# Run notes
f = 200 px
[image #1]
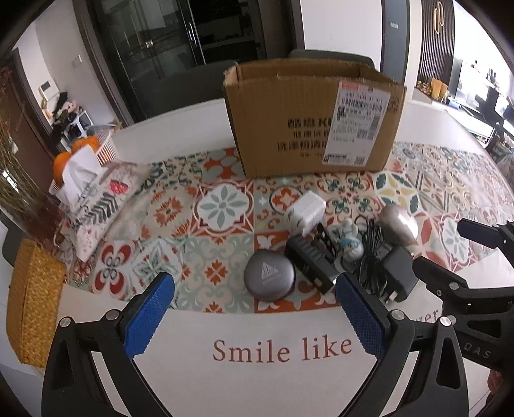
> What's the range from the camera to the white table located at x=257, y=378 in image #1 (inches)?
About 6.1 inches from the camera.
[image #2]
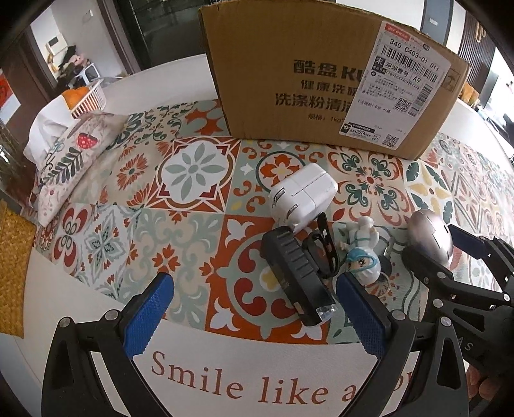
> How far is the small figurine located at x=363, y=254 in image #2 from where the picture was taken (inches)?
It's 4.8 inches away.
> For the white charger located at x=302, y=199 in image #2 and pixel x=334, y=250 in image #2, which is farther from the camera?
Farther: pixel x=334, y=250 in image #2
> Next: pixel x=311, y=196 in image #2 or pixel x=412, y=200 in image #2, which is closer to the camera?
Looks like pixel x=311, y=196 in image #2.
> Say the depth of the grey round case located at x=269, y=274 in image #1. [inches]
I'd say 7.5 inches.
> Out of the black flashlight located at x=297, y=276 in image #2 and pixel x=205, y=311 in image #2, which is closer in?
The black flashlight located at x=297, y=276 in image #2 is nearer.
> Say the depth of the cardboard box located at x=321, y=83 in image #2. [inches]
Maybe 5.0 inches.
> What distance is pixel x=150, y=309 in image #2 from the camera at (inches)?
Looks like 3.1 inches.
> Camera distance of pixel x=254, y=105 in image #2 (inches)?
Estimated at 6.4 inches.
